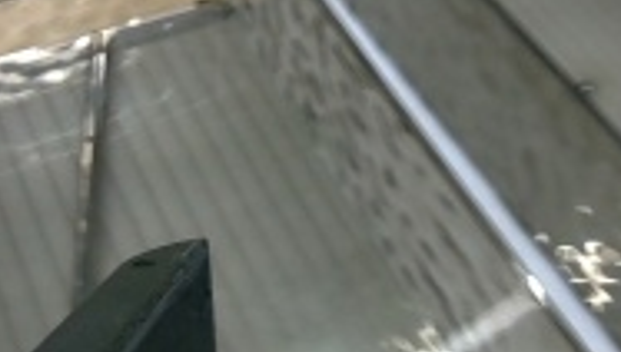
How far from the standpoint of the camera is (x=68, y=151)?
0.977 ft

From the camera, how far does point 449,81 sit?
11.62 inches

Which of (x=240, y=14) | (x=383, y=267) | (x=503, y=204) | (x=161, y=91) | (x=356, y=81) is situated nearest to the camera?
(x=356, y=81)

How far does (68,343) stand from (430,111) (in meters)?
0.258

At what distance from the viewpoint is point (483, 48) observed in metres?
0.266

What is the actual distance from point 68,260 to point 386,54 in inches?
6.45

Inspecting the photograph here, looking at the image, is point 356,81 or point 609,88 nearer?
point 356,81

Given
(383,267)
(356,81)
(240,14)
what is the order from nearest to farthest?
(356,81), (383,267), (240,14)

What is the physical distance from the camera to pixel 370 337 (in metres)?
0.253

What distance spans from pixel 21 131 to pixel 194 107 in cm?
6.7

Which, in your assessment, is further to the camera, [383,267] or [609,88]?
[609,88]

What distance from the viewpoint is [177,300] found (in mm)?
87

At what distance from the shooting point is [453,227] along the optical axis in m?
0.214

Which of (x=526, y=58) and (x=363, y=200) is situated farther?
(x=363, y=200)

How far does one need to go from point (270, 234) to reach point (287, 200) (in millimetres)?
16

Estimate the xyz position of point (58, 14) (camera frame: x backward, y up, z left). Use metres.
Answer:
(-0.324, 0.067, 0.104)

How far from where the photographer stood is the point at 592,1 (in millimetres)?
365

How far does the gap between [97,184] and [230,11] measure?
0.107 m

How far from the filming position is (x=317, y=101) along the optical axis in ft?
0.934

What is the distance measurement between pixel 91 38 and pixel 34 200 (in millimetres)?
86

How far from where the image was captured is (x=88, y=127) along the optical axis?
304mm

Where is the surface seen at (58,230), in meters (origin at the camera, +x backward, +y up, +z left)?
(-0.276, -0.021, 0.091)

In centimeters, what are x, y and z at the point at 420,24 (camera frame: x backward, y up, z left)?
(-30.2, 6.2, -4.6)
